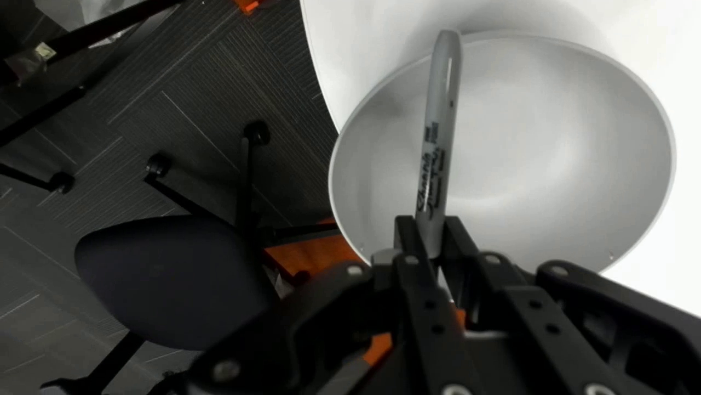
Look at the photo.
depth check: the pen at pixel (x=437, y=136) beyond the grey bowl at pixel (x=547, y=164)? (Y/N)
N.
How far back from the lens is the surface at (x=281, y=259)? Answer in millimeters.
Approximately 1407 millimeters.
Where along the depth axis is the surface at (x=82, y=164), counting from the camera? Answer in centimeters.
Approximately 131.2 centimeters.
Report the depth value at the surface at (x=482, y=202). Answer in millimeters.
Approximately 283 millimeters.
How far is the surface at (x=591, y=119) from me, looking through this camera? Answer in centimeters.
Approximately 22.4 centimeters.
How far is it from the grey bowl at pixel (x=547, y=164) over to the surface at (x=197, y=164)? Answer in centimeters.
Approximately 115.9 centimeters.
